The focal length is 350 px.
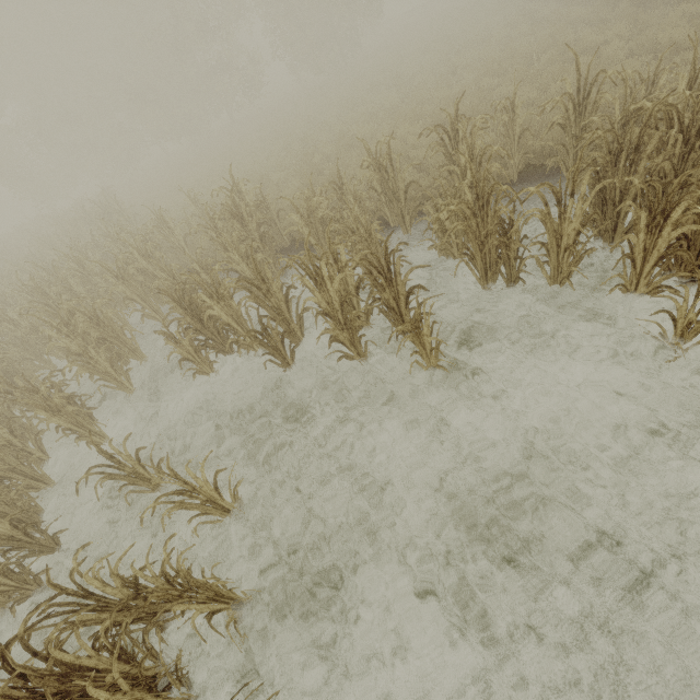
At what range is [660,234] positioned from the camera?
3629 mm

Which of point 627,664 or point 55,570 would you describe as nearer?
point 627,664

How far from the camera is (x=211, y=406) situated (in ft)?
19.5

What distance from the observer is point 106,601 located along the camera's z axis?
311cm

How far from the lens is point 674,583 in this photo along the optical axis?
9.07 ft

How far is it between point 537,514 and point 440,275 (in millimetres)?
3928

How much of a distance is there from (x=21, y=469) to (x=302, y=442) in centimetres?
460

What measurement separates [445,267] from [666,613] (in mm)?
4917

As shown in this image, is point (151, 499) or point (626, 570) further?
point (151, 499)

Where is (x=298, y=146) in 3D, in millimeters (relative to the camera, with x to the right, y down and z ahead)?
(-2229, -8751, 15016)

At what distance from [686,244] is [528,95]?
6954 mm

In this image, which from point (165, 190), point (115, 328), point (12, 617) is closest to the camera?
point (12, 617)

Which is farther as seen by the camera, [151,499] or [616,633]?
[151,499]

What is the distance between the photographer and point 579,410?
12.6 ft

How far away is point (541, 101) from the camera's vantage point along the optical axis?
8.26 m

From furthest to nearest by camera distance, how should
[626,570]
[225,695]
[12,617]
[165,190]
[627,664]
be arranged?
[165,190] > [12,617] > [225,695] > [626,570] > [627,664]

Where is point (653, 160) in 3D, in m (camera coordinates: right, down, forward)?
(3.40, -2.12, 3.92)

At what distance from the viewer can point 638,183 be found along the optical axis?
3.48m

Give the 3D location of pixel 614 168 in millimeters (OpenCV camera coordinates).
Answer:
(3157, -2164, 4184)

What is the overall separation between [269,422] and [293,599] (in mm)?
2305

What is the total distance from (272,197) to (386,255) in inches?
332

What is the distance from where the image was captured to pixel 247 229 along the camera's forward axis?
7.15 meters

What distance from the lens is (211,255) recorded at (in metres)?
9.45
